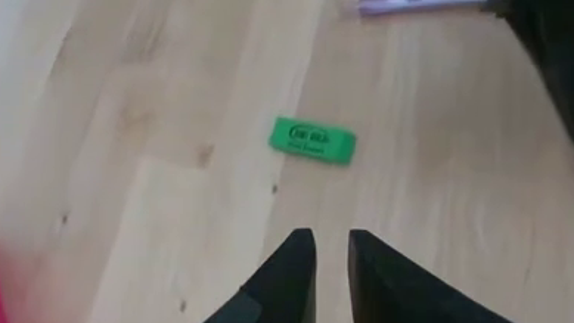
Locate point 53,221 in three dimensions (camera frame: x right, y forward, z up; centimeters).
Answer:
(-14.9, 30.4, -3.9)

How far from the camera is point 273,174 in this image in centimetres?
28.5

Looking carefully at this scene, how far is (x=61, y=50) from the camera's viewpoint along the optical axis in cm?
35.1

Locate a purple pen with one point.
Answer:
[425, 2]

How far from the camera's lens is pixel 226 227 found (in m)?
0.28

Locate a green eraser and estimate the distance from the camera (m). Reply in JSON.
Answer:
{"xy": [315, 140], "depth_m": 0.280}

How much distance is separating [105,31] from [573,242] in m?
0.33

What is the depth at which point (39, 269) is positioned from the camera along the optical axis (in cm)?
29.4

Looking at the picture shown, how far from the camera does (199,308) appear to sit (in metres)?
0.27

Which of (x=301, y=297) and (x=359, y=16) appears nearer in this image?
(x=301, y=297)

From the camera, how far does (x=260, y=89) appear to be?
0.31 m

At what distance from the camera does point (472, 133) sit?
270 mm

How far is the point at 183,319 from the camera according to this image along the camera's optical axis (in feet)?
0.87

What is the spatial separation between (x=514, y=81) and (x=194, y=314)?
22.6 cm

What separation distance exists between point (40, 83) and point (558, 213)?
0.34 metres

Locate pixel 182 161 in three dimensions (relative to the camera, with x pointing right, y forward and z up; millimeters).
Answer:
(-66, 300, 0)

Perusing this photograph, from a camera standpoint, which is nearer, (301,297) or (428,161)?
(301,297)

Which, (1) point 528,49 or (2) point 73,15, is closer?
(1) point 528,49
